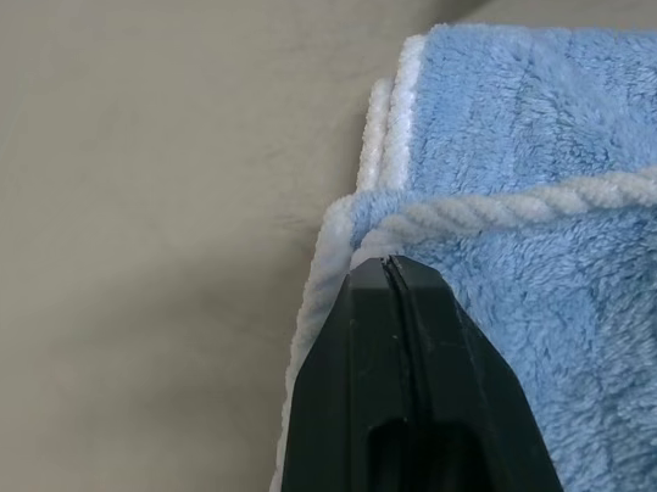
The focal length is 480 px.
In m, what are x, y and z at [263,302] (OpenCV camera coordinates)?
(-0.020, 0.018, 0.153)

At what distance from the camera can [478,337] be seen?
0.227 ft

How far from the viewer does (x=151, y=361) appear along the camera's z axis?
6.01 inches

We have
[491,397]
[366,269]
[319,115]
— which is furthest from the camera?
[319,115]

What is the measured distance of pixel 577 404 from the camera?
8.7 cm

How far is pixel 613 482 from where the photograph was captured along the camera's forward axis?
0.079 m

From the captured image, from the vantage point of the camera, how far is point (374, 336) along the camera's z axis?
68 millimetres

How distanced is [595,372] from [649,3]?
14.8cm

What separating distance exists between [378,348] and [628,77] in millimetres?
105

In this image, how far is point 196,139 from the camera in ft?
0.647

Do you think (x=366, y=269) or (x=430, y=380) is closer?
(x=430, y=380)

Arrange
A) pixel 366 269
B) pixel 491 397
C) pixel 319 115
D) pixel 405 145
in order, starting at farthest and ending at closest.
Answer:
pixel 319 115
pixel 405 145
pixel 366 269
pixel 491 397

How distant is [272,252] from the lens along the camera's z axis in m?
0.161

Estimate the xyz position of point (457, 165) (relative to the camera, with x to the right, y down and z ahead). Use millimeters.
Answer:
(33, -21, 121)

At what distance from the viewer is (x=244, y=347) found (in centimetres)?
14.7

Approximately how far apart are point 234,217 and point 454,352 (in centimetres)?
12.1

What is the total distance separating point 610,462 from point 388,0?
194mm

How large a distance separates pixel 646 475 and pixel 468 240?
51 mm

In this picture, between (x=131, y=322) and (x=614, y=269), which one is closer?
(x=614, y=269)

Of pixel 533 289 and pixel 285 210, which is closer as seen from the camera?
pixel 533 289

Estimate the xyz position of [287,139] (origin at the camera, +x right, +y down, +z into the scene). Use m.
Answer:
(-0.016, -0.041, 0.184)

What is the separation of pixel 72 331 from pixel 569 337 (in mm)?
153

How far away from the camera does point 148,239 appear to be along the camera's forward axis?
0.177 metres
